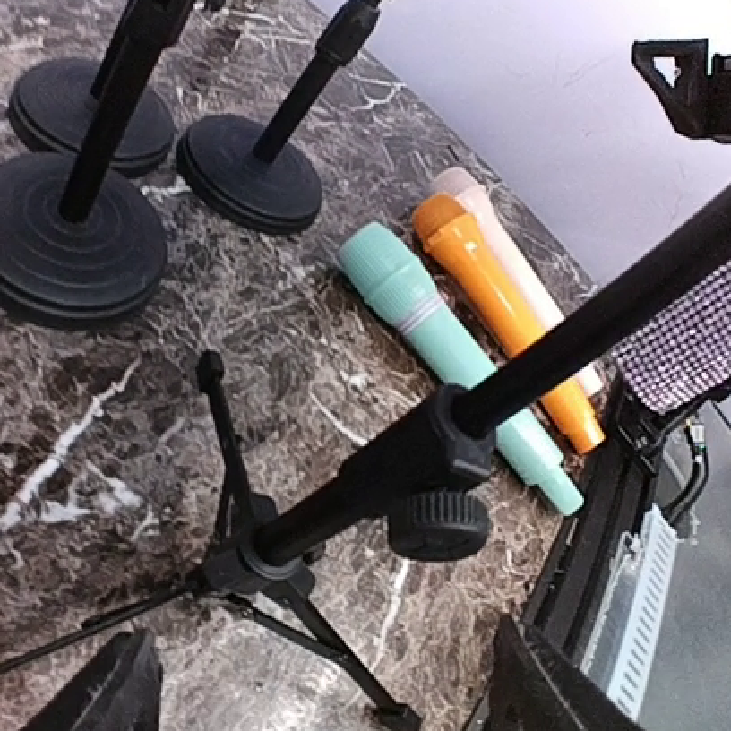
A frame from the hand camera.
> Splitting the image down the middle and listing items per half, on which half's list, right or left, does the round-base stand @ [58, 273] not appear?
right
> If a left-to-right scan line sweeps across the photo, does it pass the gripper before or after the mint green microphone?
before
